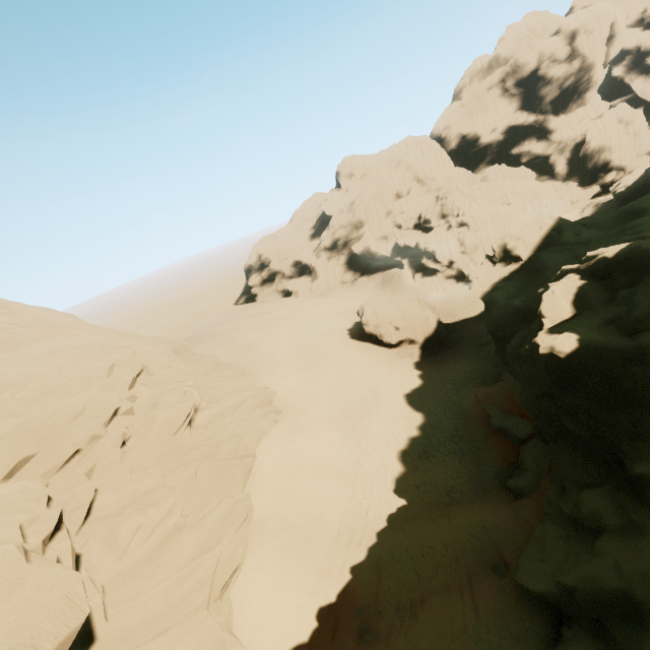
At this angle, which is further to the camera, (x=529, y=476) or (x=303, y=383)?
(x=303, y=383)

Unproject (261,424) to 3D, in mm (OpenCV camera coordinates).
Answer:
(-4584, 7151, 23469)

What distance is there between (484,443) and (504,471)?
261cm

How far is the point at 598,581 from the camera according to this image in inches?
401

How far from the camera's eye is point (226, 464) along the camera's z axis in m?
18.4

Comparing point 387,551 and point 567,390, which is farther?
point 387,551

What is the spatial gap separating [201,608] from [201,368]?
25.2 metres

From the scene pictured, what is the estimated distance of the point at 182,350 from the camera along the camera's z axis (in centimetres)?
3503

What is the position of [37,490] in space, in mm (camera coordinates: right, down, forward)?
(-8015, 4594, 9047)

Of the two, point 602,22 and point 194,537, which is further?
point 602,22

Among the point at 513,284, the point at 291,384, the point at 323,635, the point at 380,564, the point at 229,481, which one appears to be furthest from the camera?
the point at 291,384

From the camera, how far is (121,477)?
44.1ft

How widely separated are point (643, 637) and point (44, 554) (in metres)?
16.4

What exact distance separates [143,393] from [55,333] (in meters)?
10.1

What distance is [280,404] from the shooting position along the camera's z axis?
93.2ft

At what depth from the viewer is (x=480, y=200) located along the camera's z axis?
5750 centimetres

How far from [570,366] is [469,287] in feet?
123

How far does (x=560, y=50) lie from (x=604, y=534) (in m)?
103

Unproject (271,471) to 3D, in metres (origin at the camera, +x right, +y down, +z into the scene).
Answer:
(-3.27, 9.00, 19.94)

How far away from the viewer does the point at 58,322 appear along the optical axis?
24.1 meters

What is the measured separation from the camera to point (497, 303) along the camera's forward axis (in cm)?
2438

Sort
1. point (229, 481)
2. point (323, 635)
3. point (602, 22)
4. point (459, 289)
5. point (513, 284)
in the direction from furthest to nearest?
point (602, 22) > point (459, 289) > point (513, 284) > point (229, 481) > point (323, 635)

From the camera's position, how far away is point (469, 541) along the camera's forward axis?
15672 mm
